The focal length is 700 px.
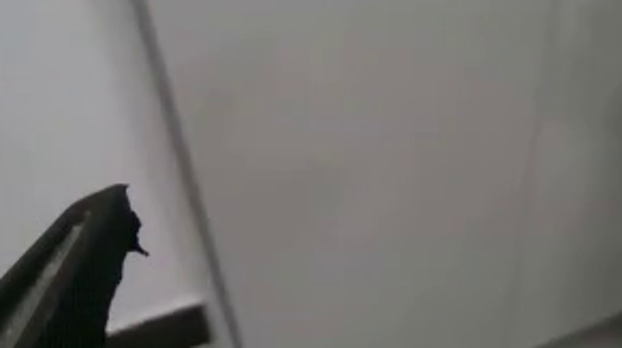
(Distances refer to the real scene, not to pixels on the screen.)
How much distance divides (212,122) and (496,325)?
1.064ft

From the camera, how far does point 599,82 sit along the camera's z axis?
1.362 feet

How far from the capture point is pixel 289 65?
327mm

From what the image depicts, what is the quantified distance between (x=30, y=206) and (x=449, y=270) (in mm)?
338

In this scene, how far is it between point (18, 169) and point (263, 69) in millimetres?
310

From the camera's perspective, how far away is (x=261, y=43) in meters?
0.31

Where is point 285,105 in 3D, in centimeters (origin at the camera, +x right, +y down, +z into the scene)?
(-1.2, -3.2, 33.8)

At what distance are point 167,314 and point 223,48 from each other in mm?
437

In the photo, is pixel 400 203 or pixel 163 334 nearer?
pixel 400 203

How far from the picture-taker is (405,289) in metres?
0.47

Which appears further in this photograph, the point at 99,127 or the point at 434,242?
the point at 99,127

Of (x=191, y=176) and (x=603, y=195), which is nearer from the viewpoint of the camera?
(x=191, y=176)

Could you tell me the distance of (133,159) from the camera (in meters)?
0.58

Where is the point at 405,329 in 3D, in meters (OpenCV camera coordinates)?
(0.068, 0.113, 0.494)

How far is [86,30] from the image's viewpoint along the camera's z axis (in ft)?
1.69

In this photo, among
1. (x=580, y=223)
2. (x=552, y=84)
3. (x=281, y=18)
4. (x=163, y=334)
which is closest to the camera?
(x=281, y=18)

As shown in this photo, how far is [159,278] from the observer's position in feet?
2.17

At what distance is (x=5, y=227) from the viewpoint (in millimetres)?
573

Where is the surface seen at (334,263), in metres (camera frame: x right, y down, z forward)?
(0.015, 0.055, 0.420)

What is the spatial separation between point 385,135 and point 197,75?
11.3 cm

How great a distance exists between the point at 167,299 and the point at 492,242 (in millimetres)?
343

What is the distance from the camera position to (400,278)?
1.495ft

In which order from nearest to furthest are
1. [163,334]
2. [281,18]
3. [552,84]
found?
1. [281,18]
2. [552,84]
3. [163,334]
